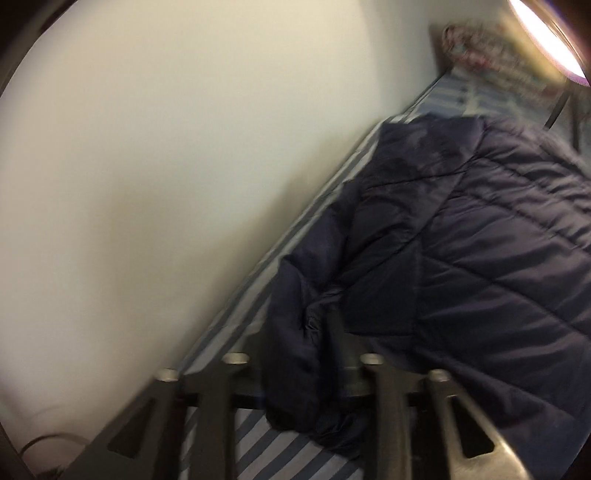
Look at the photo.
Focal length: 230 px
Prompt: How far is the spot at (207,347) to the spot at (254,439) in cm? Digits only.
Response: 9.3

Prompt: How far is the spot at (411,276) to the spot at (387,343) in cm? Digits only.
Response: 4.3

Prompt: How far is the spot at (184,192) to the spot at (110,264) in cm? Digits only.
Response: 7.6

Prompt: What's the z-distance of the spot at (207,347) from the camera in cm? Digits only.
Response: 18.5

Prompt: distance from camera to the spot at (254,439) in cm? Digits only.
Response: 12.6

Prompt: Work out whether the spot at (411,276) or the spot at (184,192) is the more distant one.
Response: spot at (184,192)

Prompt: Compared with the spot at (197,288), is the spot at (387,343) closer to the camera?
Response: yep

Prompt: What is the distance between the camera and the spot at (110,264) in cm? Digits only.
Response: 11.8

